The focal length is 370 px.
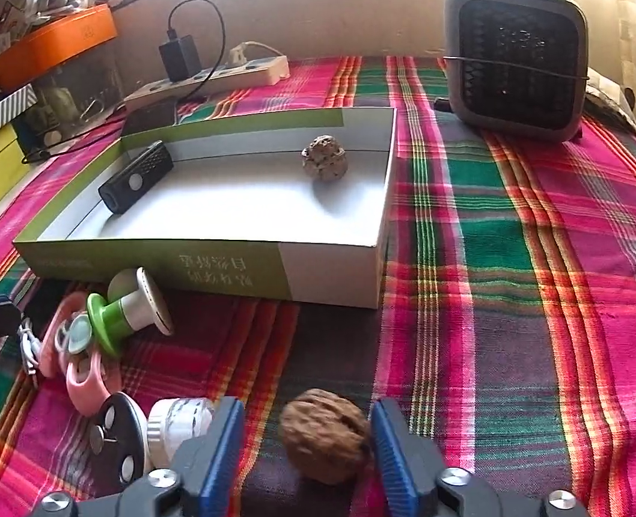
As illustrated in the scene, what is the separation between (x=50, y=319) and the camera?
185mm

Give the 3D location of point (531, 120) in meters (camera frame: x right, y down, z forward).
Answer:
(0.169, -0.116, 0.247)

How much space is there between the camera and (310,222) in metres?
0.21

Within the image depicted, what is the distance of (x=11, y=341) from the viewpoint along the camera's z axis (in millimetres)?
177

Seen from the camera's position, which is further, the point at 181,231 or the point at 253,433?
the point at 181,231

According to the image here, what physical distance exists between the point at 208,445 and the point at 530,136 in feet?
1.02

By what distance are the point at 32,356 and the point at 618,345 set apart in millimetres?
296

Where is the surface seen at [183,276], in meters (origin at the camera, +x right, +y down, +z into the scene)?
(-0.065, 0.008, 0.171)

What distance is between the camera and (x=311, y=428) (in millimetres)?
103

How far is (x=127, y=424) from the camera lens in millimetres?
106

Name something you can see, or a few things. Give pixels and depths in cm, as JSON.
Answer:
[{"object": "heater", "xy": [517, 61], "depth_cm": 22.4}, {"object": "cardboard tray", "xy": [283, 269], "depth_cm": 15.2}, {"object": "walnut", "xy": [323, 435], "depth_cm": 10.2}, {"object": "plaid tablecloth", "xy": [577, 284], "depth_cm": 15.2}]

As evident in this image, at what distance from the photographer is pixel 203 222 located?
8.83 inches

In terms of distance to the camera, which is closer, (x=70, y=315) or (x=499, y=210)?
(x=70, y=315)

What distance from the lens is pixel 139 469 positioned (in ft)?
0.31

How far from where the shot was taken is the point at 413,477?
0.07 m

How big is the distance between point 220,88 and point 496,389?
1.583ft

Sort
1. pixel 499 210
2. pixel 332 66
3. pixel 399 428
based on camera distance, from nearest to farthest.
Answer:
1. pixel 399 428
2. pixel 499 210
3. pixel 332 66

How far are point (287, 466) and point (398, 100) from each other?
344mm
